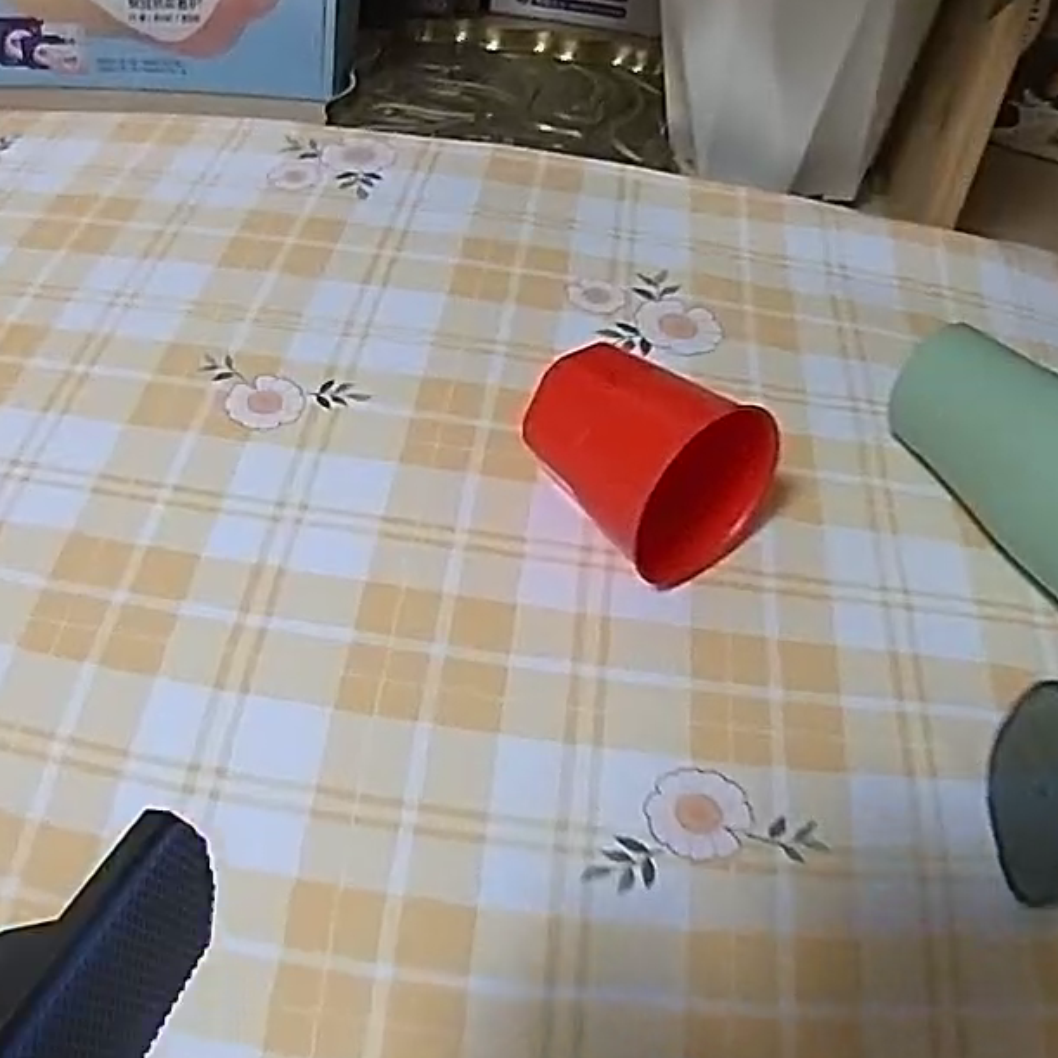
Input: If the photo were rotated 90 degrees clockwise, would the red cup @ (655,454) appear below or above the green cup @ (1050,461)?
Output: above
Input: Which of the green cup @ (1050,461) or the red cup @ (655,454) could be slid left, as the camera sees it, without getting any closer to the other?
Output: the red cup
